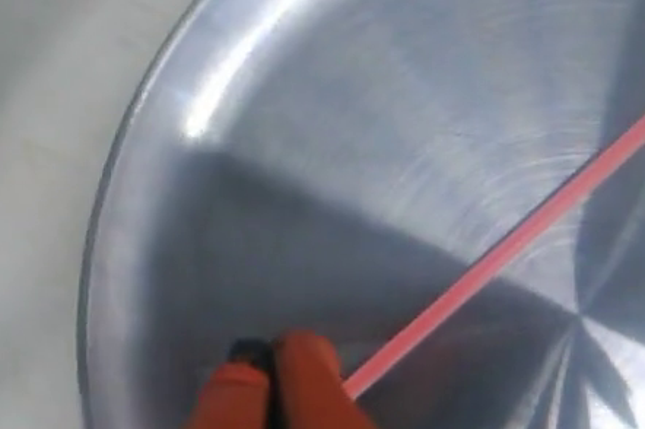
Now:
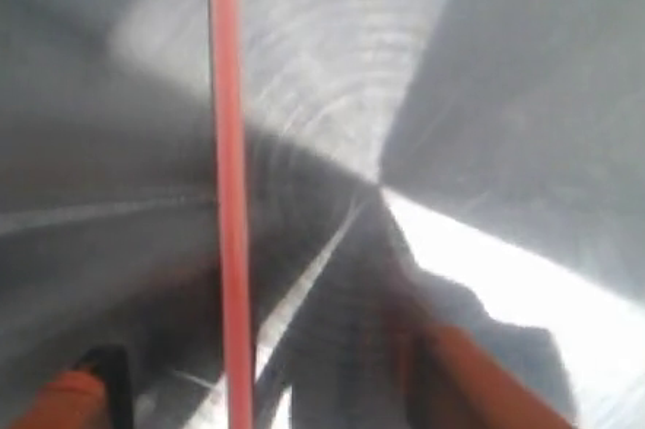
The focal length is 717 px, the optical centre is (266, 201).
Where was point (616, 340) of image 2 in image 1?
out of view
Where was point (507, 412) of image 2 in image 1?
on the gripper
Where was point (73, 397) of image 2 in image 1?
on the gripper
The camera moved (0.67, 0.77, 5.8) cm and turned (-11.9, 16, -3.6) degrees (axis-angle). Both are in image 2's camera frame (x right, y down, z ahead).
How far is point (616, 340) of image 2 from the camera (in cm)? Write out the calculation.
In image 1: out of view, so can't triangulate
Depth by eye ≈ 13.9 cm
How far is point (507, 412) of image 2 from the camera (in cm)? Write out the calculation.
In image 1: it moves with the camera, so can't triangulate
Depth by eye ≈ 8.9 cm
